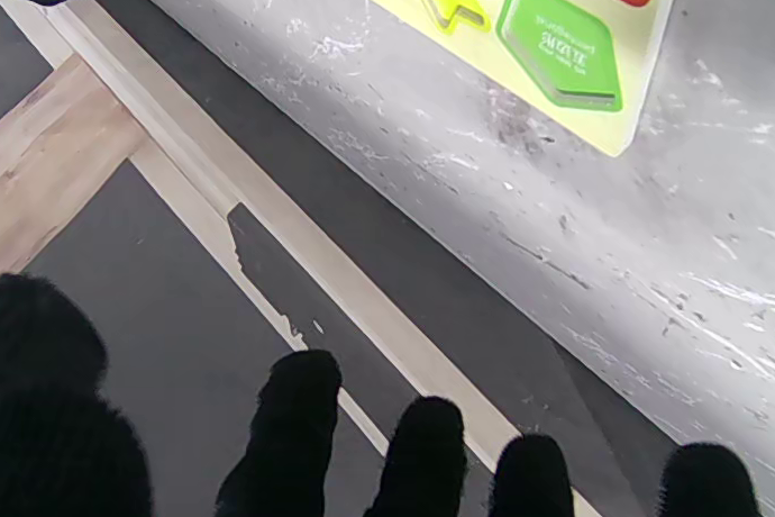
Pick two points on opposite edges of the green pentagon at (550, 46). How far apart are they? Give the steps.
Physical span ≈ 4.4 cm
Edge pixels: (499, 18), (621, 86)
Apparent span = √((621 - 499)² + (86 - 18)²) = 140 px
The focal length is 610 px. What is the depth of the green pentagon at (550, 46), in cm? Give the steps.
Depth = focal length × physical span / apparent span = 610 × 4.4 / 140 = 19.2 cm
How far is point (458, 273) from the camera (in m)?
0.47
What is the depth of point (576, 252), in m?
0.28
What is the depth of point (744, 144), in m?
0.16
